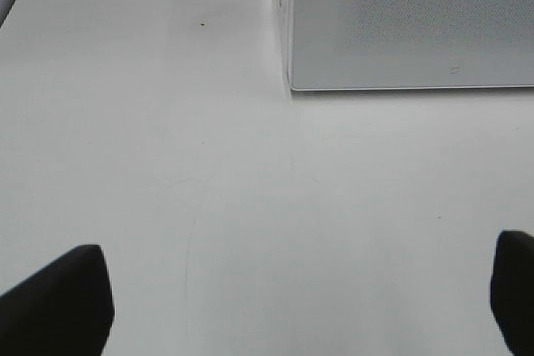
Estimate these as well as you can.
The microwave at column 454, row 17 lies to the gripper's right.
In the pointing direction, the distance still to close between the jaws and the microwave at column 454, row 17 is 40.5 cm.
